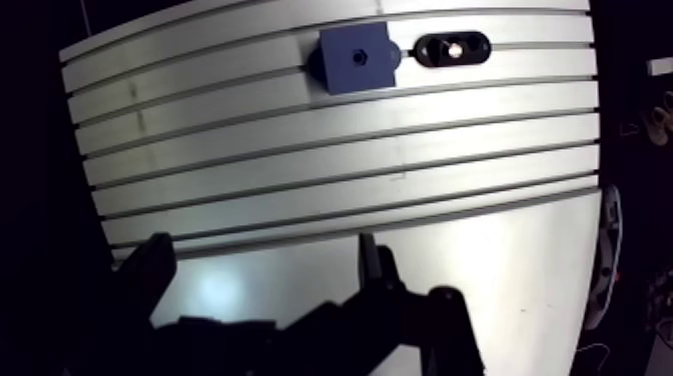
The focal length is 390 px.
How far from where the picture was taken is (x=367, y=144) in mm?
495

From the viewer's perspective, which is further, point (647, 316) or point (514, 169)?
point (647, 316)

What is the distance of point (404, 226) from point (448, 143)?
129mm

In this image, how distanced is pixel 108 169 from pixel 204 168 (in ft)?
0.520

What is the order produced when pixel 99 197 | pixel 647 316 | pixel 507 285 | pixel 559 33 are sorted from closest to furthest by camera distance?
1. pixel 559 33
2. pixel 99 197
3. pixel 507 285
4. pixel 647 316

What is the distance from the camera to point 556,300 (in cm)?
56.7

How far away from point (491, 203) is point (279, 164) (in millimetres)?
303

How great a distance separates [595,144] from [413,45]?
13.00 inches

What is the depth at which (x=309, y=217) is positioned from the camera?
53.0 cm

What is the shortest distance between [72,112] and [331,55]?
1.311 feet

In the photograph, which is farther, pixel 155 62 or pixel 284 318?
pixel 284 318

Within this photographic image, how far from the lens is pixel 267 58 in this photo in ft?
1.503

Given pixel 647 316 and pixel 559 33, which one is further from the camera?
pixel 647 316

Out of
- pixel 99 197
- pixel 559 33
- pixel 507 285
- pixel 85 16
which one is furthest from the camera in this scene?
pixel 85 16

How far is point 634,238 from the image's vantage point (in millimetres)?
1597

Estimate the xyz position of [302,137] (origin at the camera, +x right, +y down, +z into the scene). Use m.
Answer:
(-0.038, -0.079, 0.491)

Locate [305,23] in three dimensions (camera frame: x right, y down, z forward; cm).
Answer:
(-3.3, -21.9, 44.4)

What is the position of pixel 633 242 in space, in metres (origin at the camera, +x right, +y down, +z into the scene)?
(1.636, 0.240, 1.603)

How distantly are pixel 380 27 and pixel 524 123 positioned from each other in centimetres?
25.3

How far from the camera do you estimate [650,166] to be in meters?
1.480

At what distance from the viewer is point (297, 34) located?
1.475ft

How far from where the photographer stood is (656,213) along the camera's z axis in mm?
1557

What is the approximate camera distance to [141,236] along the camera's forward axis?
0.533 meters
